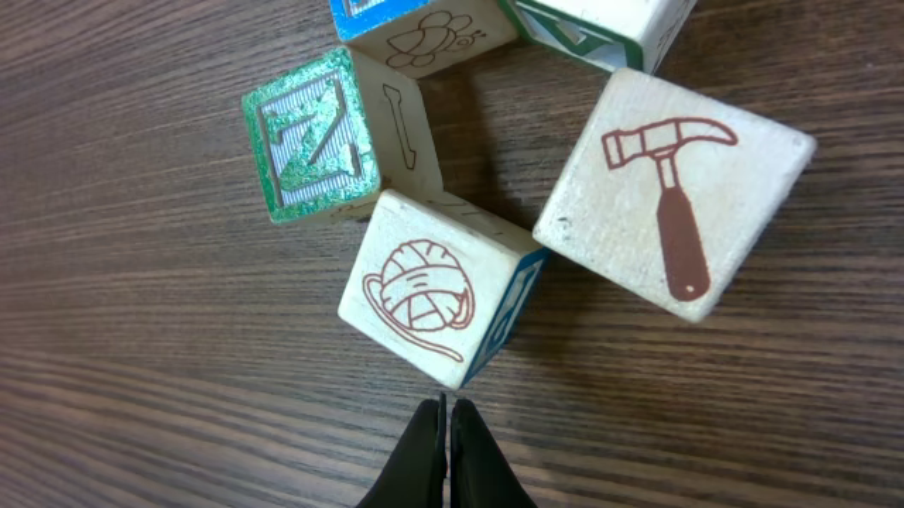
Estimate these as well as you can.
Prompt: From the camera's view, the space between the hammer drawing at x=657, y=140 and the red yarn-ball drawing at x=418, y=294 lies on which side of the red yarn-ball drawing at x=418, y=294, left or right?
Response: right

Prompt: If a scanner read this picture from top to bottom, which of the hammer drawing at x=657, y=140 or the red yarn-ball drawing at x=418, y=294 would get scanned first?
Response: the hammer drawing

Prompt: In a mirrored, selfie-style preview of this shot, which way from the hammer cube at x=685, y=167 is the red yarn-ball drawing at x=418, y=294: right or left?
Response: right

